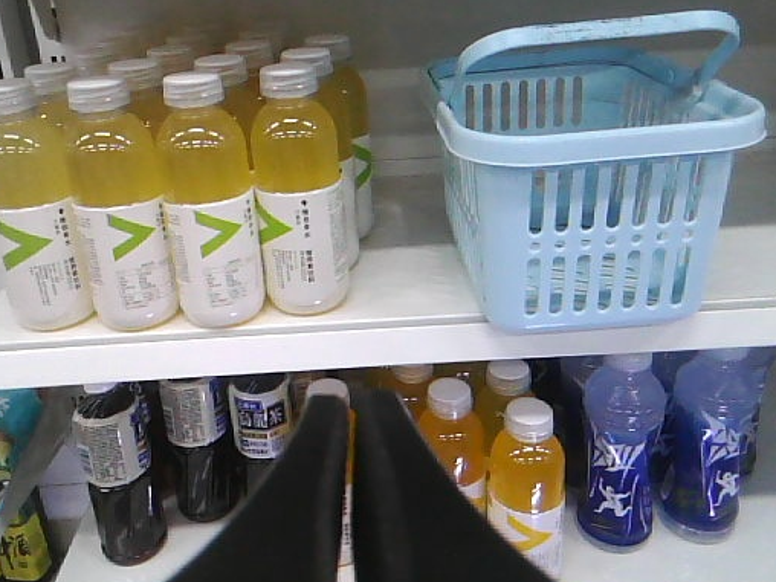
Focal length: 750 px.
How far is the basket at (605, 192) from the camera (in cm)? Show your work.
True span: about 20.9 cm
Endpoints: (590, 21), (618, 326)
Span in the image = sqrt((618 - 590)^2 + (326 - 21)^2) = 306 px
Distance = focal length * true span / span in the image = 750 * 20.9 / 306 = 51.2 cm
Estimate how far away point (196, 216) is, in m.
0.522
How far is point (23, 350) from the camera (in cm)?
56.3
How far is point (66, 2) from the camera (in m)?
0.792
